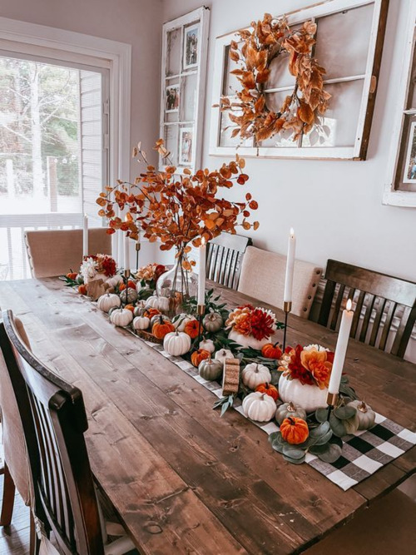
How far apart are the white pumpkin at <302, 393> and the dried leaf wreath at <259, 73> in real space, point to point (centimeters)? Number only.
180.9

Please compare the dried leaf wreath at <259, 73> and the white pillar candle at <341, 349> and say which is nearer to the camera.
white pillar candle

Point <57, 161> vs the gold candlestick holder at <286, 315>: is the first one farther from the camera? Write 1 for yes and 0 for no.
1

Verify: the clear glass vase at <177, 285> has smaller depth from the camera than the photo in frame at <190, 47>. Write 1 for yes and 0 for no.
1

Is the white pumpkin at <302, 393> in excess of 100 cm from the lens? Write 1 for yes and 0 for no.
1

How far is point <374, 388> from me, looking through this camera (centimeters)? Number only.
183.9

